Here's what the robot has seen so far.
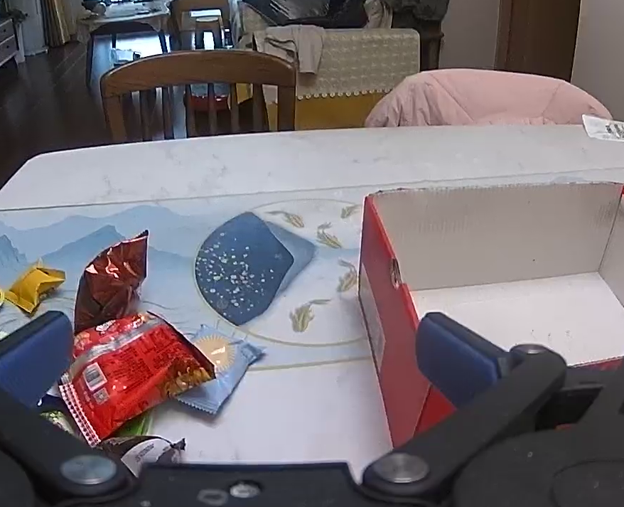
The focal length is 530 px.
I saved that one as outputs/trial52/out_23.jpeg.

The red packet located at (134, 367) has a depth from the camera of 14.2 in.
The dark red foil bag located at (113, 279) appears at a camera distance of 16.6 in.
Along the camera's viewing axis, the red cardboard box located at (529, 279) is 20.4 in out.
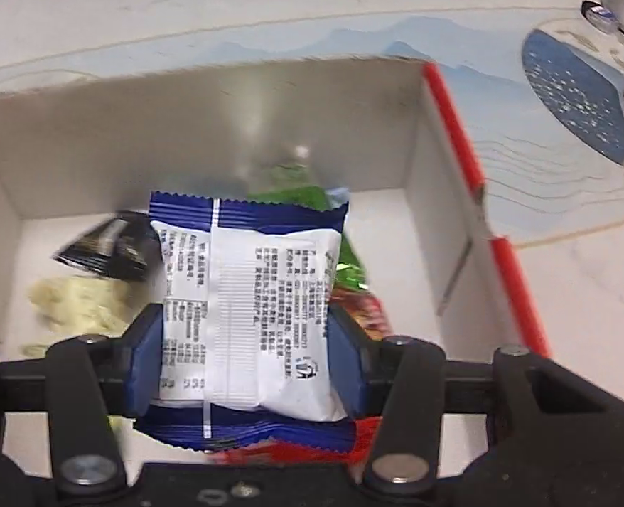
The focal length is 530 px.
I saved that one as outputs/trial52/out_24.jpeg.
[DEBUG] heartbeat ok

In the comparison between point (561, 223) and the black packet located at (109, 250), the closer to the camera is the black packet located at (109, 250).
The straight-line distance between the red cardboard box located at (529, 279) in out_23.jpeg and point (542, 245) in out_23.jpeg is 1.6 in.
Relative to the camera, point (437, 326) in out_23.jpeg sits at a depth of 4.8 in.
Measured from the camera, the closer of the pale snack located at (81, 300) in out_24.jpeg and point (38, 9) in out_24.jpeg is the pale snack located at (81, 300) in out_24.jpeg.
